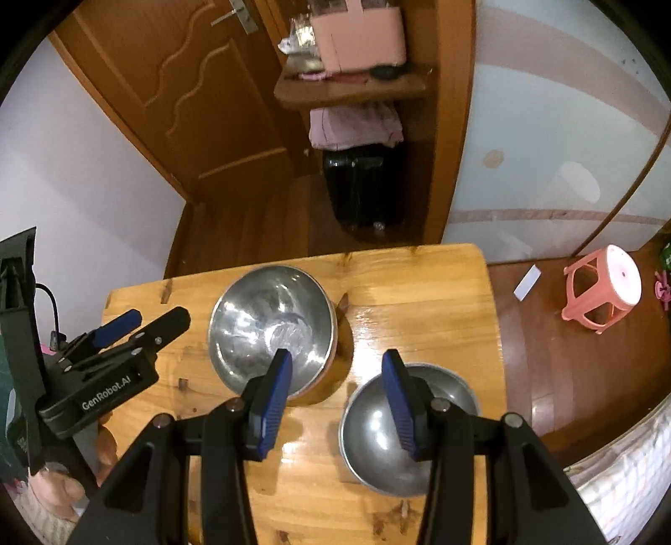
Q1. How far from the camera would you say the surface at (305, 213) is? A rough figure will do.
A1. ~46 in

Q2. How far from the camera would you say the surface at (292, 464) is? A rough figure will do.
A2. ~8 in

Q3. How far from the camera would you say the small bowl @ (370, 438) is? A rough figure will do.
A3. ~7 in

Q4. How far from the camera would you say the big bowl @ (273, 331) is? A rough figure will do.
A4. ~9 in

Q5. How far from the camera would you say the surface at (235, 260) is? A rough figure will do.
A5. ~45 in

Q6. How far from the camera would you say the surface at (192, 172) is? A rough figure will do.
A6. ~45 in

